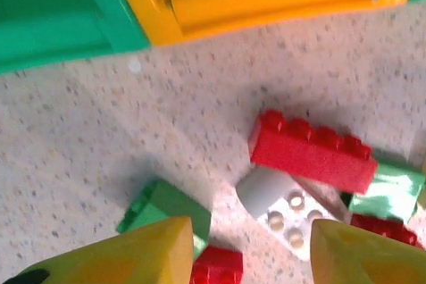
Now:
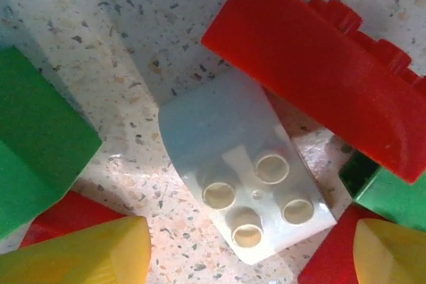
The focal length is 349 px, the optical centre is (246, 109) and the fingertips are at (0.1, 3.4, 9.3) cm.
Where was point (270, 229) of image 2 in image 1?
[307, 235]
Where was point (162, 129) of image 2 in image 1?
[240, 198]
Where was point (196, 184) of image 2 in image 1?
[264, 223]
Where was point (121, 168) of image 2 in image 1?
[223, 224]
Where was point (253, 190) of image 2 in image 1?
[293, 218]
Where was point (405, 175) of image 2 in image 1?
[359, 193]
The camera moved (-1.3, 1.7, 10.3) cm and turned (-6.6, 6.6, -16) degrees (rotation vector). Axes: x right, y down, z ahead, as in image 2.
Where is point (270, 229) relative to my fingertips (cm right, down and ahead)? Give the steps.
In image 1: (307, 235)
Lens distortion: small
Without the rotation = (307, 235) rotated by (6.6, -6.6, 16) degrees = (235, 197)
Disparity in x = 235 - 270 = -35 px
Pixels from centre = 235 - 246 = -11 px
Depth = (focal length × move right - pixels from centre × move ahead) / disparity = (349 × (-1.3) - (-11) × 10.3) / (-35) = (-453.7 - (-113.3)) / (-35) = -340.4 / (-35) = 9.7 cm
Right of the camera = (x - centre x) × depth / focal length = (270 - 246) × 9.7 / 349 = 0.7 cm
Down from the camera = (y - centre y) × depth / focal length = (229 - 109) × 9.7 / 349 = 3.3 cm
Offset = (right, down, depth) - fingertips = (0.7, 3.3, 9.7) - (0.1, 3.4, 9.3) = (0.6, -0.1, 0.4) cm
Between the fingers? yes
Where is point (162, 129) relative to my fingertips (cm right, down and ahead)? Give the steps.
In image 1: (240, 198)
Lens distortion: small
Without the rotation = (240, 198) rotated by (6.6, -6.6, 16) degrees = (182, 147)
Disparity in x = 182 - 162 = 20 px
Pixels from centre = 182 - 246 = -64 px
Depth = (focal length × move right - pixels from centre × move ahead) / disparity = (349 × (-1.3) - (-64) × 10.3) / 20 = (-453.7 - (-659.2)) / 20 = 205.5 / 20 = 10.3 cm
Right of the camera = (x - centre x) × depth / focal length = (162 - 246) × 10.3 / 349 = -2.5 cm
Down from the camera = (y - centre y) × depth / focal length = (129 - 109) × 10.3 / 349 = 0.6 cm
Offset = (right, down, depth) - fingertips = (-2.5, 0.6, 10.3) - (0.1, 3.4, 9.3) = (-2.6, -2.8, 1.0) cm
Between the fingers? no
